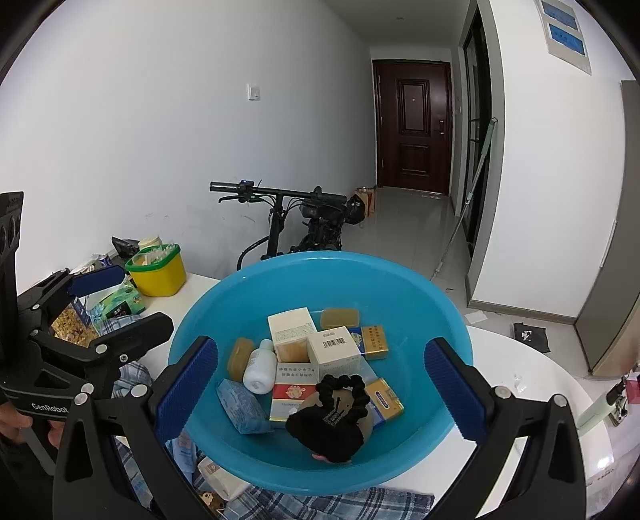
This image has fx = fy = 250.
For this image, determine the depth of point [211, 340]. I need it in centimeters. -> 10.2 cm.
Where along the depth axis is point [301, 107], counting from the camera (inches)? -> Around 57.4 in.
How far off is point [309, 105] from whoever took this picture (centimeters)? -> Close to 154.5 cm.
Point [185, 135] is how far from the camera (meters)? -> Approximately 0.764 m.
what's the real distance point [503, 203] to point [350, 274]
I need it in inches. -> About 45.7 in apart.
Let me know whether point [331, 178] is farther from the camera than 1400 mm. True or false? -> True.
